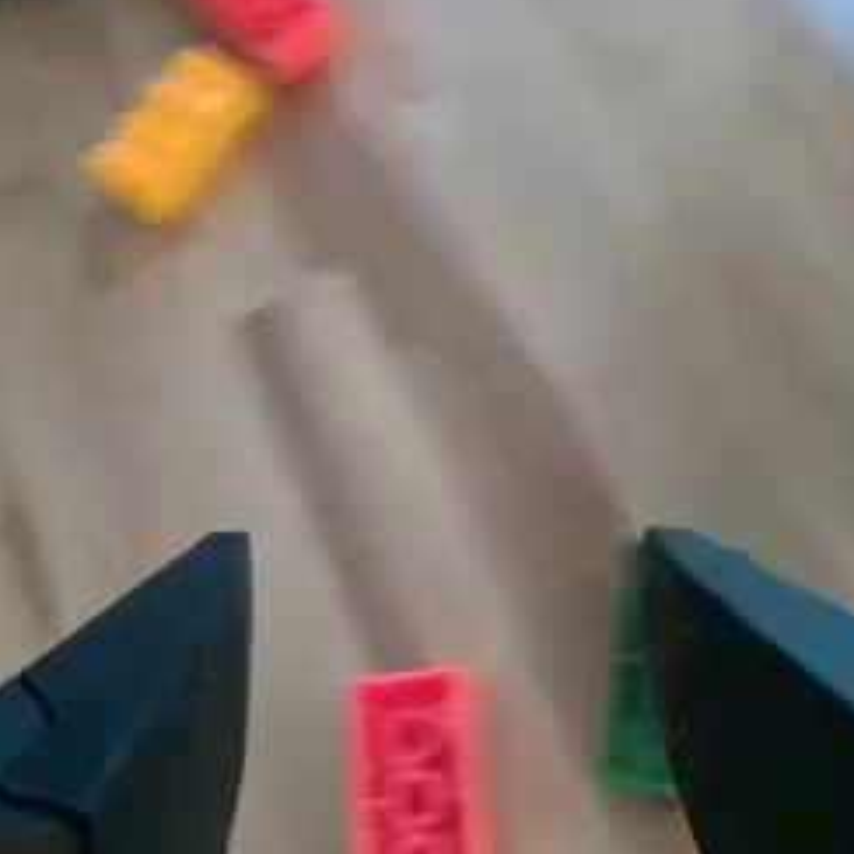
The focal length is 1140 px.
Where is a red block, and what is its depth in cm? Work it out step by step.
Position in the image: (414, 796)
Edge pixels: (349, 806), (488, 797)
Size in the image = √((488 − 349)² + (806 − 797)²) = 139 px
Actual size ≈ 3.7 cm
Depth = focal length × actual size ÷ size in the image = 1140 × 3.7 ÷ 139 = 30.3 cm
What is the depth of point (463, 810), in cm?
29.5
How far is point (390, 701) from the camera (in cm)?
31.1
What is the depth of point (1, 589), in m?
0.385
